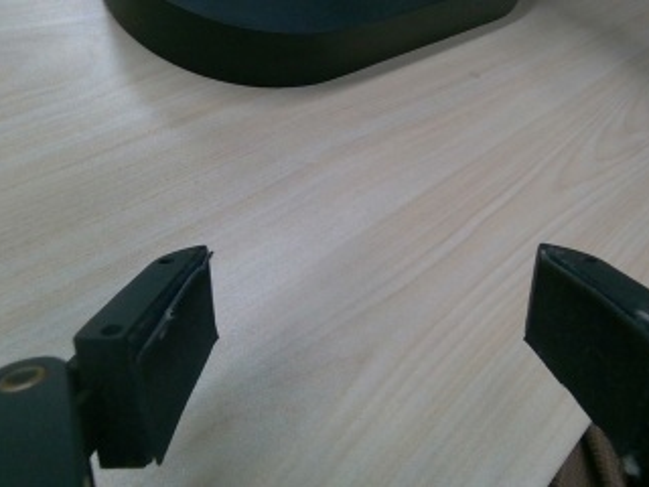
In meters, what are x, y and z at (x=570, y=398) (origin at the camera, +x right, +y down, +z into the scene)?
(0.092, 0.058, 0.162)

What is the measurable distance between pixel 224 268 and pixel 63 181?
0.218 ft

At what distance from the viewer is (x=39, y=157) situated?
162 millimetres

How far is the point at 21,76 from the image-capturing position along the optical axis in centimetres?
17.8

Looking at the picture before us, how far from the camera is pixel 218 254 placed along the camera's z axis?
159 millimetres

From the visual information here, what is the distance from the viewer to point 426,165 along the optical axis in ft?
0.67

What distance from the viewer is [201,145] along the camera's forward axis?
18.2cm

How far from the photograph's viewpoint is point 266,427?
5.28 inches

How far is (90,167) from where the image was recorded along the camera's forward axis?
164mm

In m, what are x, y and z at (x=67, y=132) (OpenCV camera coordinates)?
(-0.099, -0.043, 0.170)

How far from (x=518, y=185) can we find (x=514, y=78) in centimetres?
8.6

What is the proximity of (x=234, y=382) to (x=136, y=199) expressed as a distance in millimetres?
76

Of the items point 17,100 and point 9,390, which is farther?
point 17,100

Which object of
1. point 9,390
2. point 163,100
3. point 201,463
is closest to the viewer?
point 9,390

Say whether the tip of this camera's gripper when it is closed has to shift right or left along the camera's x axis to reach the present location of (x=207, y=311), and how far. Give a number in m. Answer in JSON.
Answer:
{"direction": "left", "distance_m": 0.036}

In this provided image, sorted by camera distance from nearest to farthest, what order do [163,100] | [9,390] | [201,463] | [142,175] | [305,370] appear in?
[9,390] → [201,463] → [305,370] → [142,175] → [163,100]

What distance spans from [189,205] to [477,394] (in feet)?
0.41

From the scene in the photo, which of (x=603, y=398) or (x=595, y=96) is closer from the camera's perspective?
(x=603, y=398)

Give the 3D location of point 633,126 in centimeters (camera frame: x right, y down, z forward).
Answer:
(18.8, -7.1, 26.3)

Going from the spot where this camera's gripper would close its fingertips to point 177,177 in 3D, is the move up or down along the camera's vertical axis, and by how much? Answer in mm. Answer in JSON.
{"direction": "up", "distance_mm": 33}

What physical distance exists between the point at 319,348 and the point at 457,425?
0.05 meters

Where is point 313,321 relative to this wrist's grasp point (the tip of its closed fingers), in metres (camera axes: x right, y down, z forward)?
(-0.015, 0.020, 0.041)

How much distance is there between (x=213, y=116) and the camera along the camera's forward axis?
0.626 ft

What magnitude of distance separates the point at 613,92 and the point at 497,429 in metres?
0.24

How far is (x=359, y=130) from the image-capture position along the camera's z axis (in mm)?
207

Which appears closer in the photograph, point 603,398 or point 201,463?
point 603,398

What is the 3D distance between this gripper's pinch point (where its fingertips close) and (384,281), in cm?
5.8
